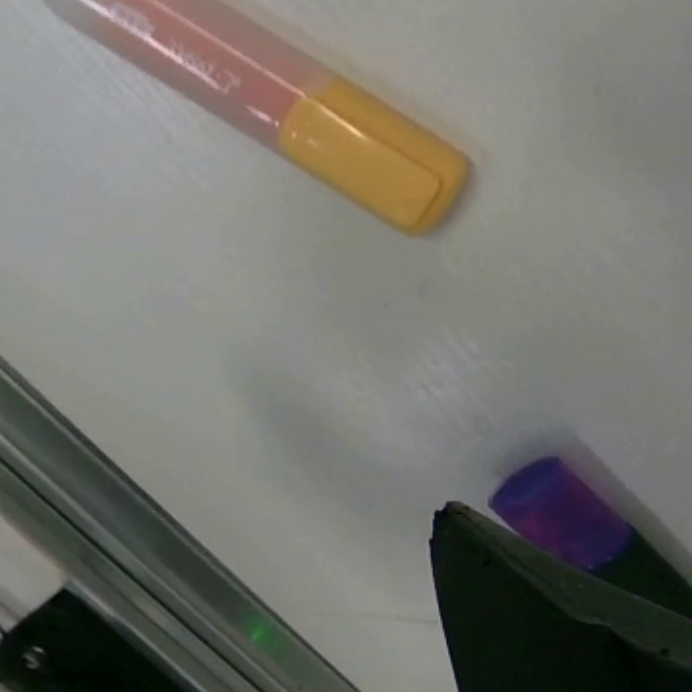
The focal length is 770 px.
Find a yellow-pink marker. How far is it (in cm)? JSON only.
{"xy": [127, 2], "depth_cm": 19.1}
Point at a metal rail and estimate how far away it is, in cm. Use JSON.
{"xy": [145, 574], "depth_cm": 32.6}
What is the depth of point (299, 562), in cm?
28.5
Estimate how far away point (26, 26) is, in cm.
21.3
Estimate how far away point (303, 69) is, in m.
0.188
